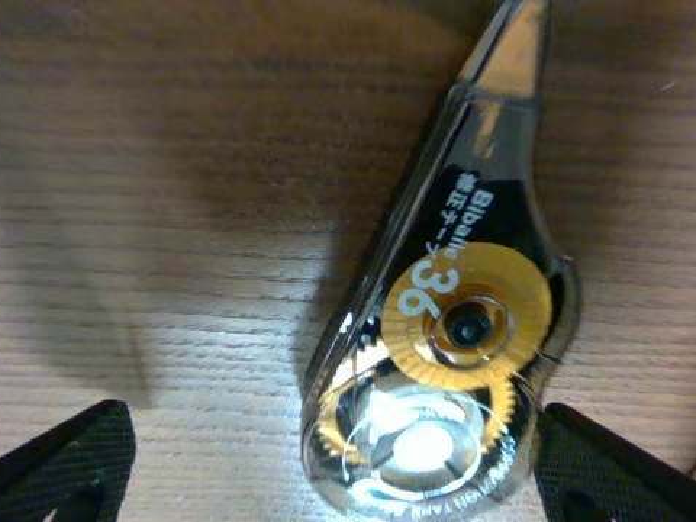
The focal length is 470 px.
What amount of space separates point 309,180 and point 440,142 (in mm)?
22

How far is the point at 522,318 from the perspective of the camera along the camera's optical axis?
7.8 centimetres

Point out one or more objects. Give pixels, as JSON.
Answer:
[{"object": "clear correction tape dispenser", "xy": [451, 303]}]

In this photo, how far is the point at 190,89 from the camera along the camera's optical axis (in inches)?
2.83

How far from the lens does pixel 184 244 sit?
0.275ft

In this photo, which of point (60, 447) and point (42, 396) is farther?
point (42, 396)

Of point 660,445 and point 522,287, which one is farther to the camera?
point 660,445

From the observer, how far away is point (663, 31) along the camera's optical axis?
7.2 cm

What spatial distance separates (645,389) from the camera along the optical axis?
0.106 metres

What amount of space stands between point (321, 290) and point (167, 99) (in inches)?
1.67

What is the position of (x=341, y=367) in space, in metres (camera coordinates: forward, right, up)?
(0.082, -0.001, -0.018)

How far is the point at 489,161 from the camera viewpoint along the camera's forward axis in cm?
6.9

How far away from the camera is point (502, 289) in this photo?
0.250 feet

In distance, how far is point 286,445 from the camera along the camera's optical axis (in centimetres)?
10.8

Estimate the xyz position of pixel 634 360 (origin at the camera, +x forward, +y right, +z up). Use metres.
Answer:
(0.102, 0.061, -0.021)

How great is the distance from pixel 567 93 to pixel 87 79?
0.245 feet
